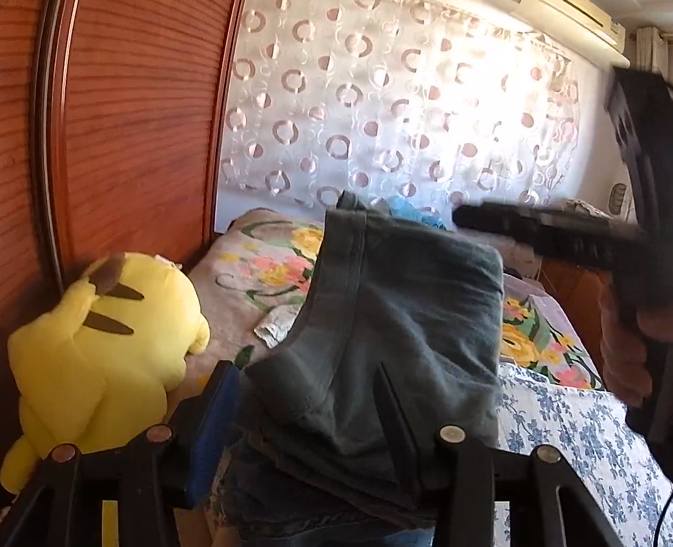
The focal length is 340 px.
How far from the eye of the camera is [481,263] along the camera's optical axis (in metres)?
0.237

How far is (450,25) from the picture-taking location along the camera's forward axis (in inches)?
58.70

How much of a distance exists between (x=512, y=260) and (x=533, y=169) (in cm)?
62.4

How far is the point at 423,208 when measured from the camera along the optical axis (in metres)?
2.023

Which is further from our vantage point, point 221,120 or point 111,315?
point 221,120

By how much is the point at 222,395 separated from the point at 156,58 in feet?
2.489

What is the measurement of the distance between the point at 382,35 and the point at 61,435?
208.8 cm

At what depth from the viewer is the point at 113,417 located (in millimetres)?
319

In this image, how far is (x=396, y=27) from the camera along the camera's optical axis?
5.015 ft

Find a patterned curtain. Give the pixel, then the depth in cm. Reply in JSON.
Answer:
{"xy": [396, 100], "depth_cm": 173.2}

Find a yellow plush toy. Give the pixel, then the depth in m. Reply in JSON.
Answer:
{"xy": [106, 358], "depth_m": 0.358}

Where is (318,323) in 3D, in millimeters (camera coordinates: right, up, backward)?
(-11, -31, -207)

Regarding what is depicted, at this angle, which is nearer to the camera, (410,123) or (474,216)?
(474,216)

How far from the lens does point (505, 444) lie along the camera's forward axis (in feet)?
1.006

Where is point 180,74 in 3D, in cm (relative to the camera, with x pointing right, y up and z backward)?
(-37.0, 49.9, -66.9)

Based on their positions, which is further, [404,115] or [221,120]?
[404,115]

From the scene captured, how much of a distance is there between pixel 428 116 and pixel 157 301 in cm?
180.6

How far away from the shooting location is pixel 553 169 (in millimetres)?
1808

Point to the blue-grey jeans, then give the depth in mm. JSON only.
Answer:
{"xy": [368, 358], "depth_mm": 188}

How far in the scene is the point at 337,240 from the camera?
23.6 cm

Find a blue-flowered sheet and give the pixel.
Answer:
(587, 440)
